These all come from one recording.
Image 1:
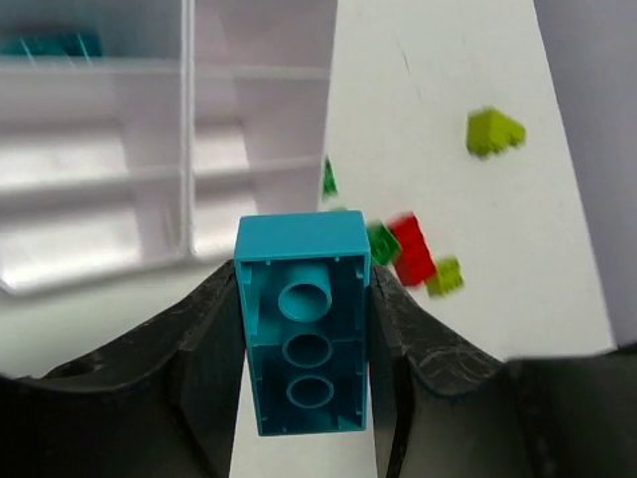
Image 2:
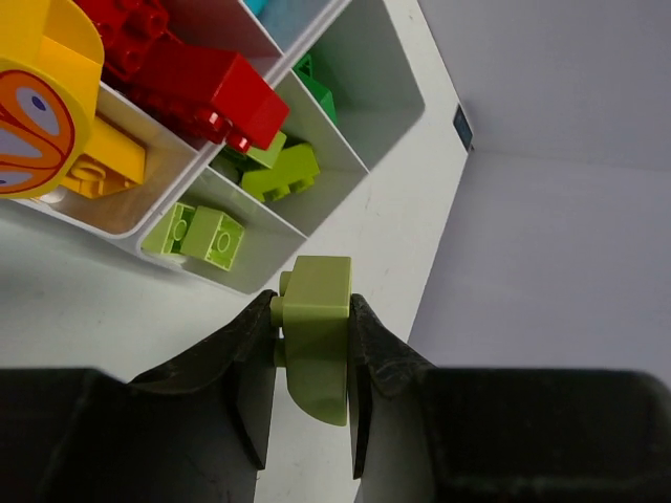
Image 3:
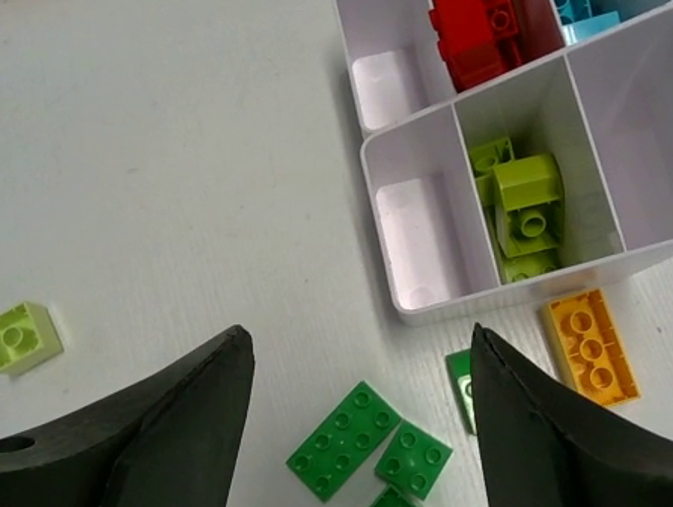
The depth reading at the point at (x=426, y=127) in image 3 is 30.3 centimeters.
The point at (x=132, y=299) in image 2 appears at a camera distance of 26.9 centimeters.
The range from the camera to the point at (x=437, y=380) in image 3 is 34.0 centimeters.
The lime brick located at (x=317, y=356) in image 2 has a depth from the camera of 13.1 centimeters.
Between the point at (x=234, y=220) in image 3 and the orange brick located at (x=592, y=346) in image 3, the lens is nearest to the orange brick located at (x=592, y=346) in image 3.
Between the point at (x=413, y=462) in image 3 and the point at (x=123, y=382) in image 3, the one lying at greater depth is the point at (x=123, y=382) in image 3.
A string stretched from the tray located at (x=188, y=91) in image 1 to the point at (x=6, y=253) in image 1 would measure 15.1 centimeters.
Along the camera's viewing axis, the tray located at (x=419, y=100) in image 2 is 23.7 centimeters out.
